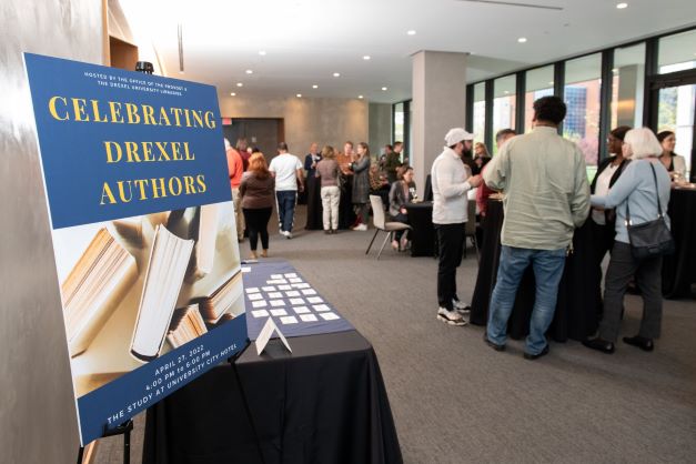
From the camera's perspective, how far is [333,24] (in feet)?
24.5

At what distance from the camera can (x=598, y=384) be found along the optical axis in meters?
3.13

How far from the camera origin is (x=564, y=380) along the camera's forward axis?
126 inches

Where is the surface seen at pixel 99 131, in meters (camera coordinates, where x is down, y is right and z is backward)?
(-0.21, -0.53, -1.14)

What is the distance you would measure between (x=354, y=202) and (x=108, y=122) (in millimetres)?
8507

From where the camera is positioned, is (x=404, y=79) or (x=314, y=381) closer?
(x=314, y=381)

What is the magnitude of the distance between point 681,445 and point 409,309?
7.97ft

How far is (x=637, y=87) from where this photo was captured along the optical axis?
9203 millimetres

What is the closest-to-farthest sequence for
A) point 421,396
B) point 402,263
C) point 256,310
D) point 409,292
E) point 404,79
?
1. point 256,310
2. point 421,396
3. point 409,292
4. point 402,263
5. point 404,79

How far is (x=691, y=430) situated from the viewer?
2.61 m

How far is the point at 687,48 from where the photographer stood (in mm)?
8188

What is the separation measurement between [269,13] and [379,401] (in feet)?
20.3

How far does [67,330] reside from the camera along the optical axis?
3.49 feet

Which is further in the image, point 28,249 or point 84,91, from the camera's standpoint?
point 28,249

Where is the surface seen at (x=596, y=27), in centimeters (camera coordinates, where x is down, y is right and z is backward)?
(-305, 371, -797)

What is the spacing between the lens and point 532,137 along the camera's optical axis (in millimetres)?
3225

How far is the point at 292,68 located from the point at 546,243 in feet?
30.3

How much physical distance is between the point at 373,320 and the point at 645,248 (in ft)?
6.69

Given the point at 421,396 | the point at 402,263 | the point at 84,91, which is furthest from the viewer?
the point at 402,263

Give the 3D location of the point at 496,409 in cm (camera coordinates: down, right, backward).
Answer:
(94, 79, -284)

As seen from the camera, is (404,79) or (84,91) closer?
(84,91)

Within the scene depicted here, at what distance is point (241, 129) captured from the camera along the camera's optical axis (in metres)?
17.2

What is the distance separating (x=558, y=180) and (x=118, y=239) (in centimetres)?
267
